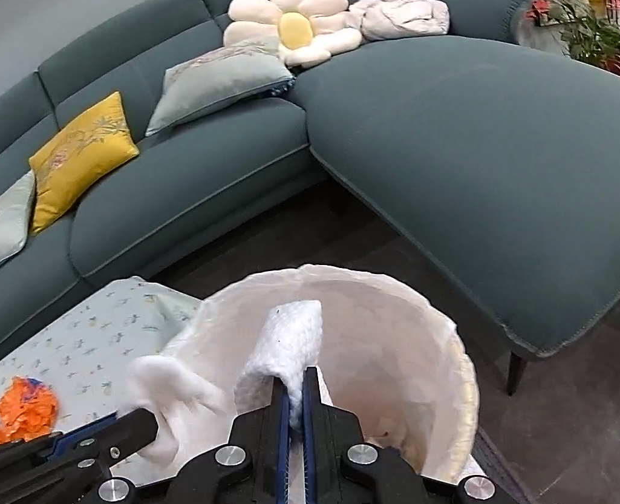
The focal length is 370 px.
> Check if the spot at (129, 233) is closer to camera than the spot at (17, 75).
yes
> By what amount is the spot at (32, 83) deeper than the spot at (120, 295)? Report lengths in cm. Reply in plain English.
Roughly 60.9 centimeters.
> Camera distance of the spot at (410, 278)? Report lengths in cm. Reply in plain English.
Its depth is about 92.4 centimeters.
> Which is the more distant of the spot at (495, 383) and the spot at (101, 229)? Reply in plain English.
The spot at (101, 229), I'd say.
